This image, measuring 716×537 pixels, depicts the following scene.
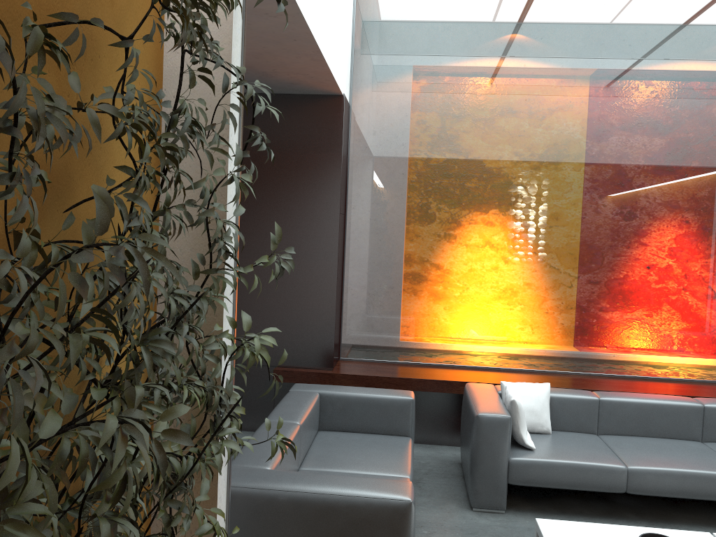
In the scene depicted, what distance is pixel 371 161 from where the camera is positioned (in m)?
5.82

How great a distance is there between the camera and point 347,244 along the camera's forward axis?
5.88 m

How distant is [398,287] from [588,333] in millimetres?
1791

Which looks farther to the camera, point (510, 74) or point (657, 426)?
point (510, 74)

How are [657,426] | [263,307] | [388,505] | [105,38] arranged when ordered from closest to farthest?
1. [105,38]
2. [388,505]
3. [657,426]
4. [263,307]

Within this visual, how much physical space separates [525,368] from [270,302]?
2.44 m

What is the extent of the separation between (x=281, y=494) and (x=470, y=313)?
3415mm

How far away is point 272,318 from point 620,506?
3.09m

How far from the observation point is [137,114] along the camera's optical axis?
151 centimetres

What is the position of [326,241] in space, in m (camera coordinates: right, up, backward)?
(-0.27, 0.23, -5.41)

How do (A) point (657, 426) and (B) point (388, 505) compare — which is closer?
(B) point (388, 505)

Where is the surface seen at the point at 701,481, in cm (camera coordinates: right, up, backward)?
(219, -136, -396)

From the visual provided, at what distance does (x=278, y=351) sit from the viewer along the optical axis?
216 inches

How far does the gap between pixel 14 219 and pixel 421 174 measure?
195 inches

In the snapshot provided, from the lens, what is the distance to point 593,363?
225 inches

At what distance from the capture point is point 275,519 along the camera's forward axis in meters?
2.73

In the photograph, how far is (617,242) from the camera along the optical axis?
565 centimetres

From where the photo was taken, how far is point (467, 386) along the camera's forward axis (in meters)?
4.89

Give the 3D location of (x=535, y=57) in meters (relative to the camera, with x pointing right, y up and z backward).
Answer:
(1.61, 1.92, -5.64)

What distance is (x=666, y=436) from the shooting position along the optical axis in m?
4.63

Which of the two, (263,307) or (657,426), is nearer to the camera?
(657,426)

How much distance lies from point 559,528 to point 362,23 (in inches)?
178

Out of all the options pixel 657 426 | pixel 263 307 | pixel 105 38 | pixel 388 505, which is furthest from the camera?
pixel 263 307
